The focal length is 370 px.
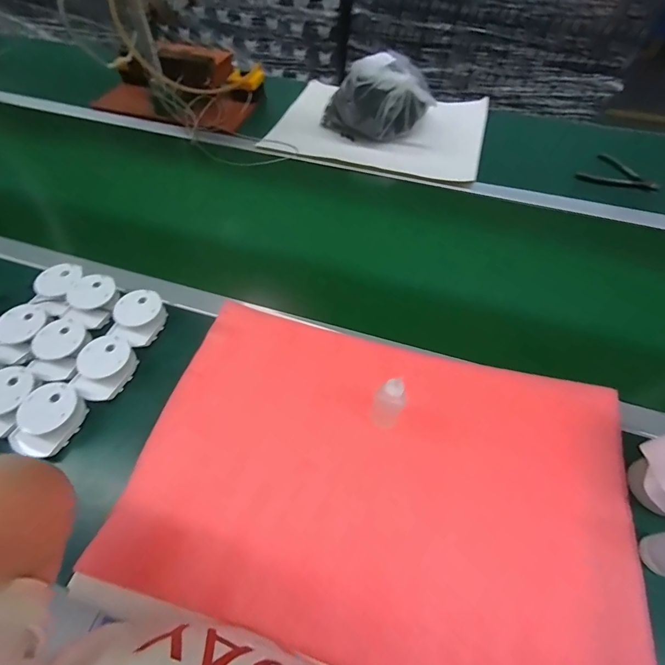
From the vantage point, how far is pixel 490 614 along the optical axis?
35.7 cm

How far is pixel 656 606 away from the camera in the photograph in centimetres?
39.6

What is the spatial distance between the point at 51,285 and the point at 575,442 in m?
0.750

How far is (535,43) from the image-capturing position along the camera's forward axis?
158.4 cm

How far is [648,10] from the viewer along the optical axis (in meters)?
1.415

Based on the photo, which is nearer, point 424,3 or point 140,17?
point 140,17

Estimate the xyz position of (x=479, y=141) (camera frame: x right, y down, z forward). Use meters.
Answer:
(0.342, -0.444, 0.867)

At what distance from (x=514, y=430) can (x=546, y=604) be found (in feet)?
0.570

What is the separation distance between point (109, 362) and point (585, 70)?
6.943ft

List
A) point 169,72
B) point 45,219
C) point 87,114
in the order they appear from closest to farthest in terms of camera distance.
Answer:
1. point 169,72
2. point 87,114
3. point 45,219

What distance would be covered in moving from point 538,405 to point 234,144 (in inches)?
32.60

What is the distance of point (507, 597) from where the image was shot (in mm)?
363

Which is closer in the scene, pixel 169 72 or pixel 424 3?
pixel 169 72

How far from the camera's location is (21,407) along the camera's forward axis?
1.464 feet

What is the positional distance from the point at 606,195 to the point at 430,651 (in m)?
0.852

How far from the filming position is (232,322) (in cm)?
52.6

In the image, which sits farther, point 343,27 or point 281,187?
point 343,27

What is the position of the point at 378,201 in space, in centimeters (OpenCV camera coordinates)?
(12.7, -36.5, 103.8)

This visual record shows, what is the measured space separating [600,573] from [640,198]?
72.2 cm

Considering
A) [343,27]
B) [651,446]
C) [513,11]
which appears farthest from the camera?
[343,27]

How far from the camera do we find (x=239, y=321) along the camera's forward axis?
527 millimetres

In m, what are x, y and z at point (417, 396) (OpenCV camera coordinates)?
(0.106, 0.080, 0.467)

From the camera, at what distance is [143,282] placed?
2.000ft
